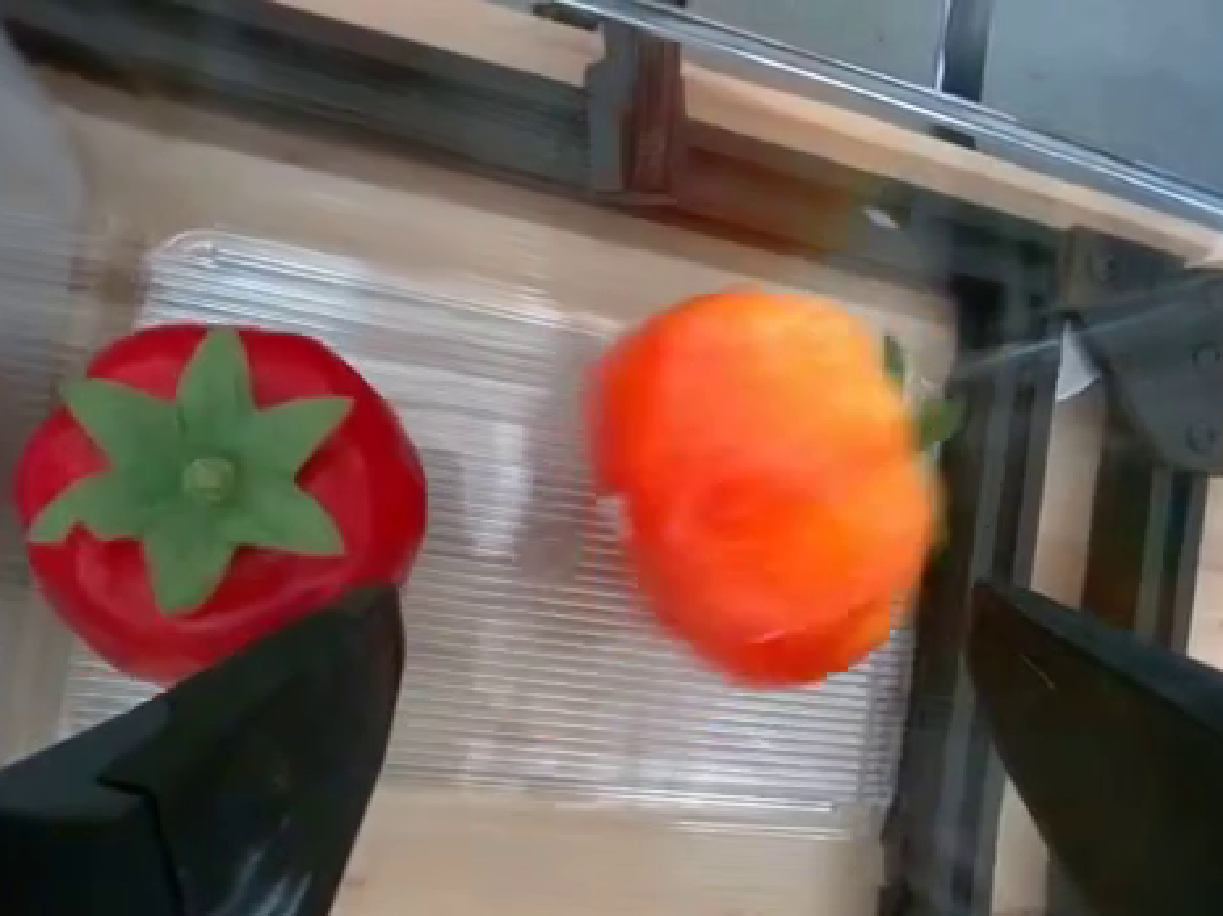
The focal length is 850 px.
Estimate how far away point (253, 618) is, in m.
0.133
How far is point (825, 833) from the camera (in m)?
0.227
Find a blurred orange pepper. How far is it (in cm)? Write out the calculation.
Position in the image: (767, 484)
Opposite edges: (694, 296), (846, 671)
Apparent span = √((846 - 694)² + (671 - 296)²) = 405 px
True span ≈ 8.2 cm
Distance from the camera = focal length · true span / apparent span = 850 · 8.2 / 405 = 17.2 cm
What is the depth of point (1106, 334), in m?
0.227
